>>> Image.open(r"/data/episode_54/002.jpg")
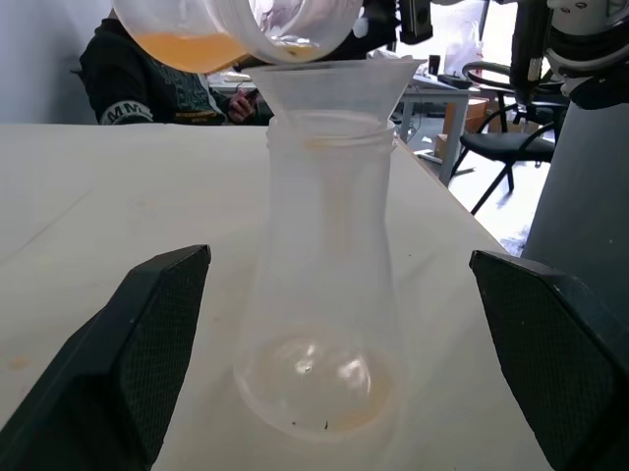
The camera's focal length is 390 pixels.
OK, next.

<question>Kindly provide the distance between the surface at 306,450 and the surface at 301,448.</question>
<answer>Approx. 0.2 cm.</answer>
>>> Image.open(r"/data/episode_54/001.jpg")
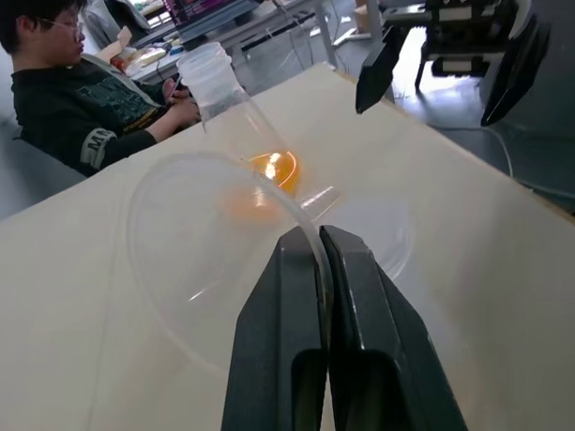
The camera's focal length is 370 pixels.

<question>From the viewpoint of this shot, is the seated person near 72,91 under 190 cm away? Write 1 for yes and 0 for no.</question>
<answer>1</answer>
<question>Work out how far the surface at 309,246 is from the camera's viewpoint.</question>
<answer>Approx. 7.8 cm.</answer>
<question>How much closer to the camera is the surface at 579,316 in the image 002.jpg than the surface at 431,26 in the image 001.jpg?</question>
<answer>18.5 cm.</answer>
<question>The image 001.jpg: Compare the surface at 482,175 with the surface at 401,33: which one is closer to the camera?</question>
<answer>The surface at 401,33.</answer>
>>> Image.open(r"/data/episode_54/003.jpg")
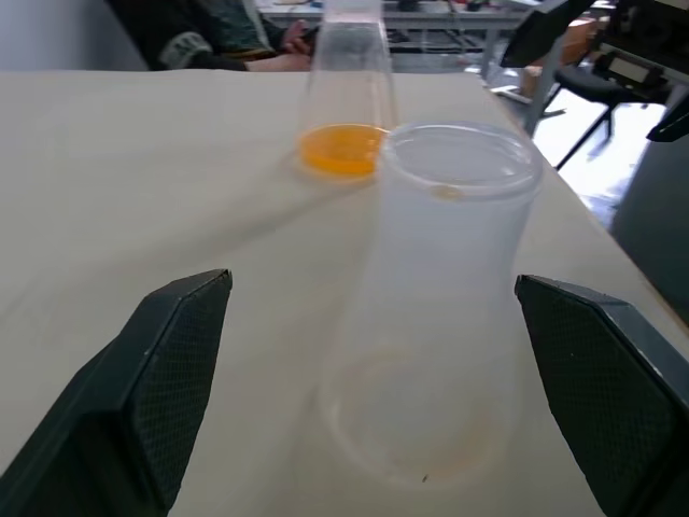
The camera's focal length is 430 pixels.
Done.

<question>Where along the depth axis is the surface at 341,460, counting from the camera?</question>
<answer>Approx. 17.3 cm.</answer>
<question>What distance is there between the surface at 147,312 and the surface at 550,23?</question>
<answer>Approx. 21.5 cm.</answer>
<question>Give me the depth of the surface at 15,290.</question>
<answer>Approx. 25.6 cm.</answer>
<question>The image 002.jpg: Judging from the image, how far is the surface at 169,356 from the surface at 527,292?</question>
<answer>Approx. 7.0 cm.</answer>
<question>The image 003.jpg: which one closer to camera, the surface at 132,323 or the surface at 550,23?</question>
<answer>The surface at 132,323.</answer>
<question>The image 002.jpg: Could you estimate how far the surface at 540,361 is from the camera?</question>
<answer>Approx. 7.2 cm.</answer>
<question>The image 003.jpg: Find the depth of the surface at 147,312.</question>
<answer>Approx. 7.1 cm.</answer>
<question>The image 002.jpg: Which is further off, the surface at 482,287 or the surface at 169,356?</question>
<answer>The surface at 482,287.</answer>
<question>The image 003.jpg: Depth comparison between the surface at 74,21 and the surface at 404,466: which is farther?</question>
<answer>The surface at 74,21.</answer>
